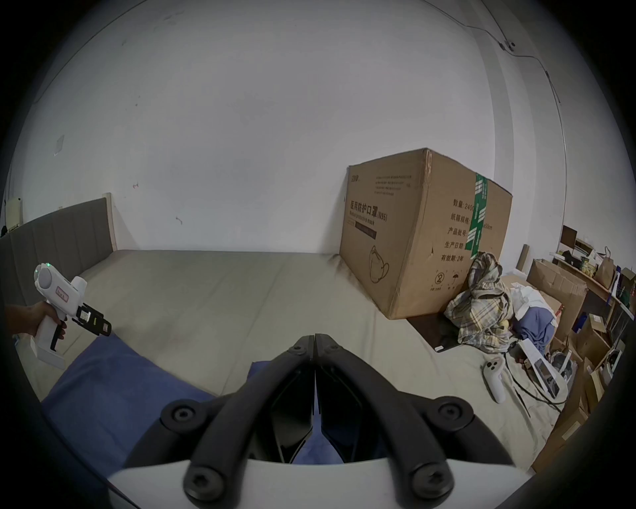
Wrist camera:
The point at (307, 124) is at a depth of 81 cm.
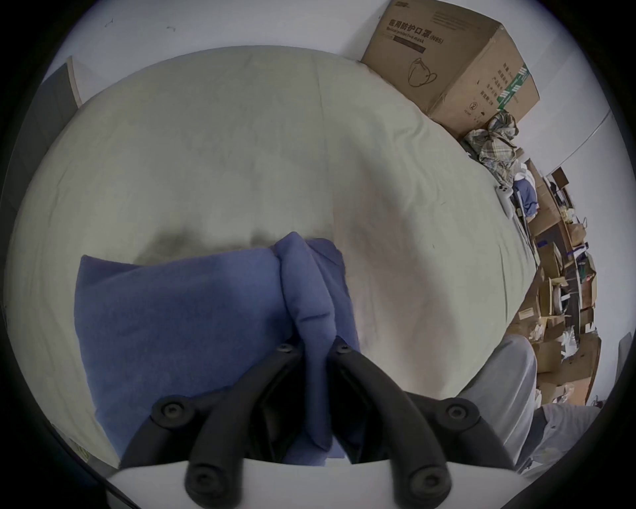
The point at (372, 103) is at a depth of 35 cm.
